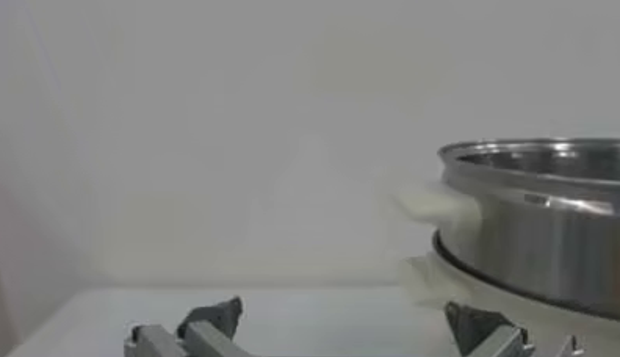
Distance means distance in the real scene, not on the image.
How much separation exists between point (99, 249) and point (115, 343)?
8.22 inches

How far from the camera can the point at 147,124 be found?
0.715 meters

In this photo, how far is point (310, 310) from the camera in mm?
652

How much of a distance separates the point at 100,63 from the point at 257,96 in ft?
0.704

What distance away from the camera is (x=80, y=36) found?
69.5cm

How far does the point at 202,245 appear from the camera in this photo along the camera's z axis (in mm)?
746

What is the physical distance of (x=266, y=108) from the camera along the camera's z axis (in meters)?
0.705

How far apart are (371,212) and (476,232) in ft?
1.282

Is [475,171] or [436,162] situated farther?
[436,162]

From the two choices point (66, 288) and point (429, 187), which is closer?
point (429, 187)

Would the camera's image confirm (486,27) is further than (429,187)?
Yes

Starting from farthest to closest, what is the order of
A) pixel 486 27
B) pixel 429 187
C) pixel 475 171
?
1. pixel 486 27
2. pixel 429 187
3. pixel 475 171

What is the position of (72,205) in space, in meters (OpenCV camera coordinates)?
(-0.337, 0.039, 0.740)

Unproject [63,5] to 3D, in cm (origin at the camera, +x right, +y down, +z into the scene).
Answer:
(-32.5, -22.8, 68.7)

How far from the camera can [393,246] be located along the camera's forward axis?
74.0 cm

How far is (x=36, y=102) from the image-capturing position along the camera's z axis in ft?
2.341

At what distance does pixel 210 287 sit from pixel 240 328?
0.152m

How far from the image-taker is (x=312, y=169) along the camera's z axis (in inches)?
28.38

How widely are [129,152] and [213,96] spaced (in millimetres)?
144

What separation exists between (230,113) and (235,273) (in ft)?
0.753

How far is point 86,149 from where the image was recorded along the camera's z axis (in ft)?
2.375

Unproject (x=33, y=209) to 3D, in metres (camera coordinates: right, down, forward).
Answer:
(-0.394, 0.044, 0.743)

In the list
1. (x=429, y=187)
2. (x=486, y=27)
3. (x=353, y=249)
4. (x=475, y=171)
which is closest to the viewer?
(x=475, y=171)
